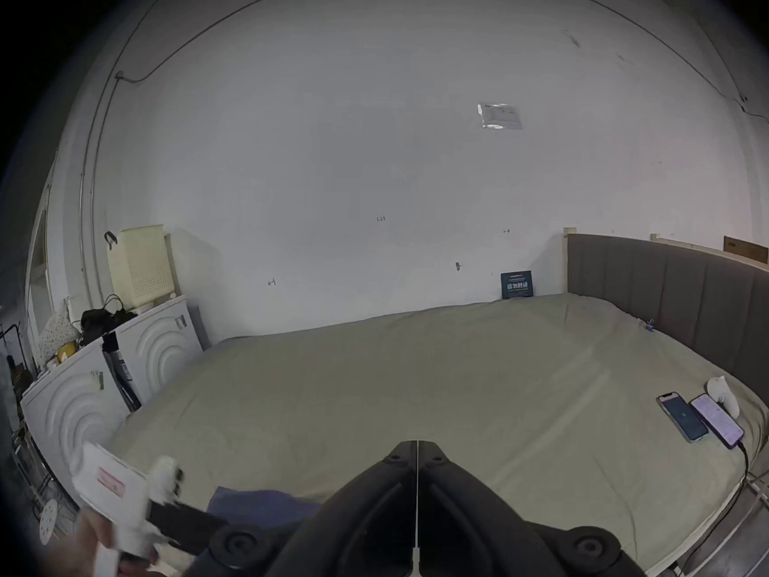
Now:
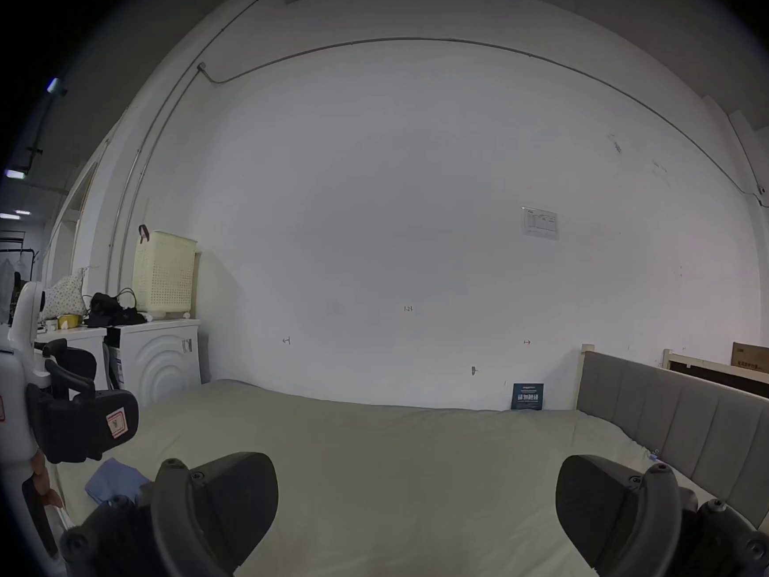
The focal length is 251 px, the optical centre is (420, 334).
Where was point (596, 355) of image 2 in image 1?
[578, 236]
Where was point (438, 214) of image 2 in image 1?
[392, 123]
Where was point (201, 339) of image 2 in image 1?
[192, 311]
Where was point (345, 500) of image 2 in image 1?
[349, 399]
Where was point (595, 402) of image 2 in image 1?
[584, 282]
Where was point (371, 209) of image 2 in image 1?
[324, 135]
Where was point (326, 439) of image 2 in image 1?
[325, 356]
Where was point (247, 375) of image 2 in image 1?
[243, 329]
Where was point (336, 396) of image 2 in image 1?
[331, 321]
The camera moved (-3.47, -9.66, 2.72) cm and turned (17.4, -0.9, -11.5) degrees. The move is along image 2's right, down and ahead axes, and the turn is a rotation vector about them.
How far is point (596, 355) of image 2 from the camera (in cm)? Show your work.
Same point in image 1: (578, 236)
Lens distortion: too large to triangulate
Estimated depth ≈ 102.3 cm
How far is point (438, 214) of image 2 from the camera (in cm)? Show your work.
Same point in image 1: (392, 123)
Lens distortion: too large to triangulate
Estimated depth ≈ 115.9 cm
